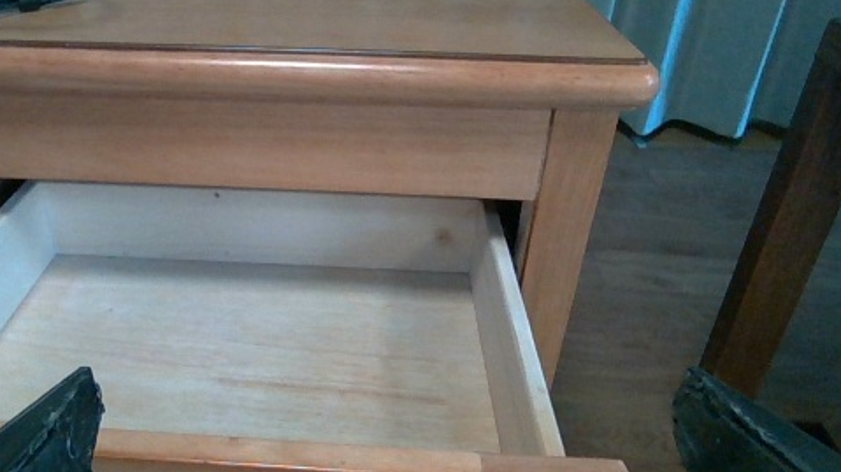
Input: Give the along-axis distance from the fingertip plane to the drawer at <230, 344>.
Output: ~28.9 cm
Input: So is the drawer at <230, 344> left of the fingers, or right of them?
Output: left
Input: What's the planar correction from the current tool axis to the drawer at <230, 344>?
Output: left by 6.7 cm; down by 23.2 cm
